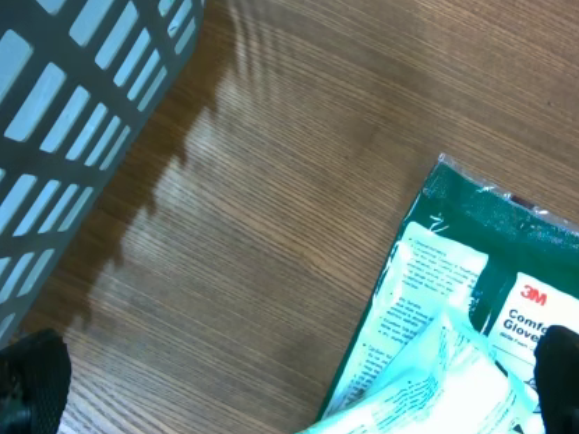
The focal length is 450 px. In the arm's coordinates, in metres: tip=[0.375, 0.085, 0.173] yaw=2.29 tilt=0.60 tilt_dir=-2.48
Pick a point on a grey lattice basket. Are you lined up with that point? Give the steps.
Grey lattice basket: pixel (27, 36)
Going straight down, the gripper lands at: (292, 290)
Error right in the picture ≈ -0.074 m
Error up in the picture ≈ 0.078 m
Picture right, in the arm's axes = (cos(yaw), sin(yaw)) = (cos(2.29), sin(2.29)) = (-0.659, 0.752)
Picture up, in the arm's axes = (-sin(yaw), cos(yaw)) = (-0.752, -0.659)
Move = error right × picture right + error up × picture up = -0.074 × (-0.659, 0.752) + 0.078 × (-0.752, -0.659) = (-0.010, -0.107) m
Target = tip + move = (0.375, 0.085) + (-0.010, -0.107) = (0.365, -0.022) m
Length of the move = √((-0.010)² + (-0.107)²) = 0.107 m
Lined up (within 0.02 m)? 0.107 ≥ 0.02, so no
